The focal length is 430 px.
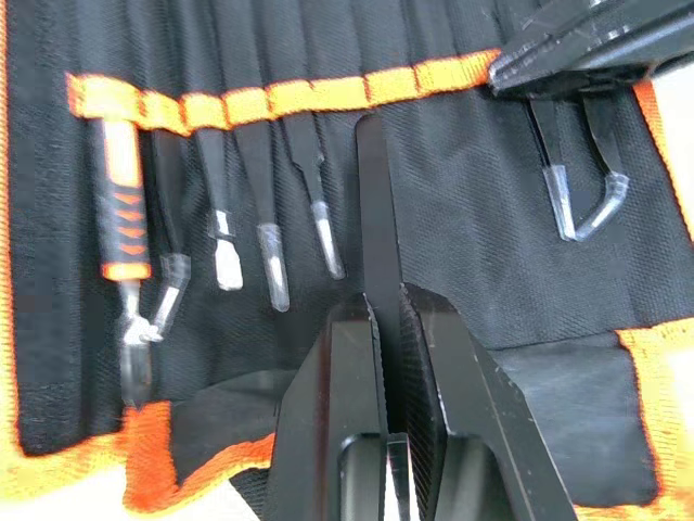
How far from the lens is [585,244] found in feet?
0.42

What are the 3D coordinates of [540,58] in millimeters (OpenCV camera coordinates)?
(56, -58, 121)

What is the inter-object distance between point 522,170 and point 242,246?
8.7 cm

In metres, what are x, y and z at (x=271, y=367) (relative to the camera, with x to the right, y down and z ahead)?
(-0.020, 0.029, 0.117)

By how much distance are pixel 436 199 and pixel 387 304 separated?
0.05 meters

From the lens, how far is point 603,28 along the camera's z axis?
0.12 metres

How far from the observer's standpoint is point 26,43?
0.11m

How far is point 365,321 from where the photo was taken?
7.5 cm

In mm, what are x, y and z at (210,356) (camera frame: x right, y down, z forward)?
(-37, 26, 117)

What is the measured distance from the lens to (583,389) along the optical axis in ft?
0.40

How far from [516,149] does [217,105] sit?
92 millimetres

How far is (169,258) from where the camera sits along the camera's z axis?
117 mm

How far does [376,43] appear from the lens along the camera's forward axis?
0.13 metres

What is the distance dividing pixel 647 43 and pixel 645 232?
5.2 centimetres

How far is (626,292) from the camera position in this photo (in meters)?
0.12

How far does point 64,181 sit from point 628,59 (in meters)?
0.15

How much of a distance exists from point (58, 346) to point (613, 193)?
0.16 metres

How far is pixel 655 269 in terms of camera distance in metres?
0.13
